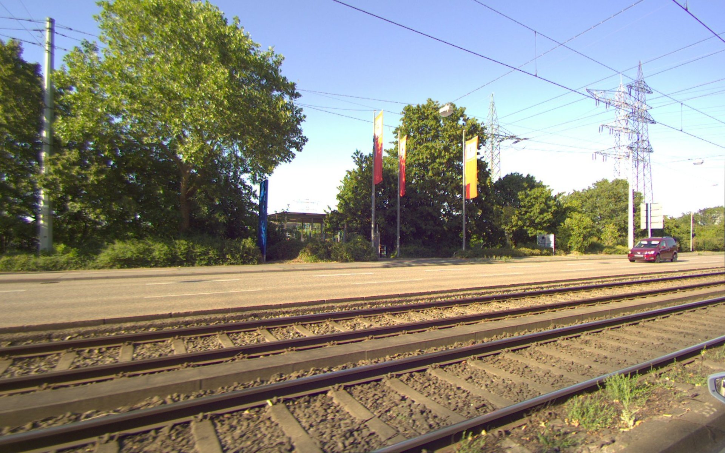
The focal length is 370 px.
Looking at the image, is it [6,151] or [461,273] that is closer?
[461,273]

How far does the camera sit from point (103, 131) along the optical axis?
693 inches

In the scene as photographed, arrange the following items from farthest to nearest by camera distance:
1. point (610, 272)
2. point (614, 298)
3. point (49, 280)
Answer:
point (610, 272) > point (49, 280) > point (614, 298)

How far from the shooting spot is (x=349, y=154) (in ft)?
108

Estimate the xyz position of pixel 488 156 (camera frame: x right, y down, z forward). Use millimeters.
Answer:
(20017, -11453, 60539)

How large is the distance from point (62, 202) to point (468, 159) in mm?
26508

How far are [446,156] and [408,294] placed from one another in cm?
2513

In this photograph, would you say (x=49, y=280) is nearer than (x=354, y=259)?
Yes

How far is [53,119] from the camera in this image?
17744mm

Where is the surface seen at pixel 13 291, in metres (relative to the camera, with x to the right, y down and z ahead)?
(-10.34, 1.75, 10.91)

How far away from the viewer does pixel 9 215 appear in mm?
17224

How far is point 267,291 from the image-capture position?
1049cm

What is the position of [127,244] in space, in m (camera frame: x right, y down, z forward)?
(-11.68, 0.73, 18.27)

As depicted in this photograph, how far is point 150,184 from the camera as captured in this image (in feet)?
66.6

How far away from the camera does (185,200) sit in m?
21.3

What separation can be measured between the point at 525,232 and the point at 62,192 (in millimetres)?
37357

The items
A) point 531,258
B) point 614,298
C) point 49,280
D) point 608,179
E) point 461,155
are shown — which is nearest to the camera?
point 614,298

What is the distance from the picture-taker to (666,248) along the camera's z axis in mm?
27605

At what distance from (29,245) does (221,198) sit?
10144 millimetres

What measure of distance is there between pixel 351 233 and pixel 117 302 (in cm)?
2169

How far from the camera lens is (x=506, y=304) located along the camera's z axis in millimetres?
9389

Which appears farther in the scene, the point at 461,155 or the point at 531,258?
the point at 461,155

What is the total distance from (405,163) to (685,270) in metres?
22.0
